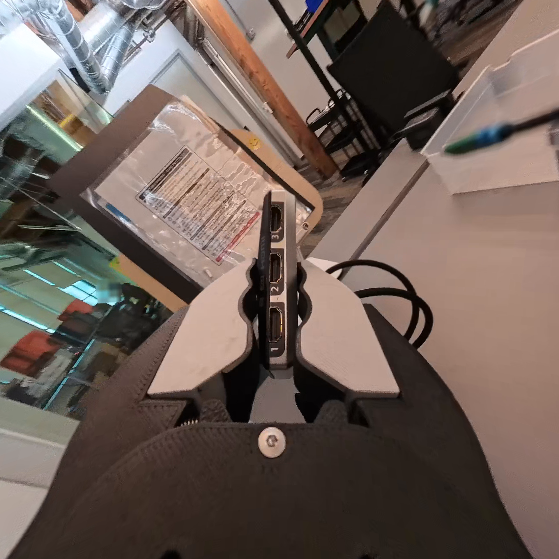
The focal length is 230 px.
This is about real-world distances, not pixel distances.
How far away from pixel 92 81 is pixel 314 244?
2.847 meters

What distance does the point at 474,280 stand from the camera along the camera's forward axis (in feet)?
0.993

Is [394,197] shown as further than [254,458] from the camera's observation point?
Yes

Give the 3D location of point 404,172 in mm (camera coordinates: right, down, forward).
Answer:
(308, -263, 576)

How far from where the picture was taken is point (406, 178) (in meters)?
0.557

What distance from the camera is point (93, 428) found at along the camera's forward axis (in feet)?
0.184

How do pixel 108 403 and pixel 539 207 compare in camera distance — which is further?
pixel 539 207

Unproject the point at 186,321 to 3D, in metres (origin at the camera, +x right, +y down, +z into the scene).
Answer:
(-0.034, 0.015, 0.086)

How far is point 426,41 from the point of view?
0.897 m

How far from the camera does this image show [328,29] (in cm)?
210.0

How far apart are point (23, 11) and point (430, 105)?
9.309 feet

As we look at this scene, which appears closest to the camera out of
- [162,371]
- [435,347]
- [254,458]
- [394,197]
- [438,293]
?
[254,458]

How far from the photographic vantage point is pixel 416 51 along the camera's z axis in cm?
87.7

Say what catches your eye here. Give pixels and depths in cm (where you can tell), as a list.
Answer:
- thin black cable (391, 292)
- plastic sleeve (196, 205): 41.3 cm
- white box (498, 118)
- grey HDMI switch (278, 302): 10.5 cm
- blurred green plug (472, 142): 17.4 cm

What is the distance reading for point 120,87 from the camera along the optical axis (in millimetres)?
3025

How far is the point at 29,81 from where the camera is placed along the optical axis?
182.7 cm

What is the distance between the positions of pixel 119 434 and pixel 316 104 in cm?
574.6

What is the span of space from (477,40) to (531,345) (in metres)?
3.912
